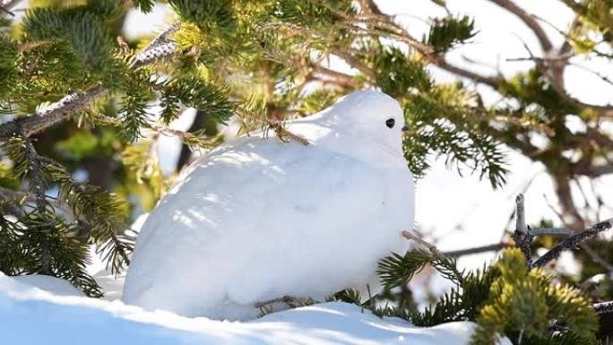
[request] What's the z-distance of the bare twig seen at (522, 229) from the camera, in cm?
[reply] 106.4 centimetres
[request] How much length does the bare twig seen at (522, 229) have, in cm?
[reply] 5.2 centimetres
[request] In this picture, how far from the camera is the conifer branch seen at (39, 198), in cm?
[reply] 115.0 centimetres
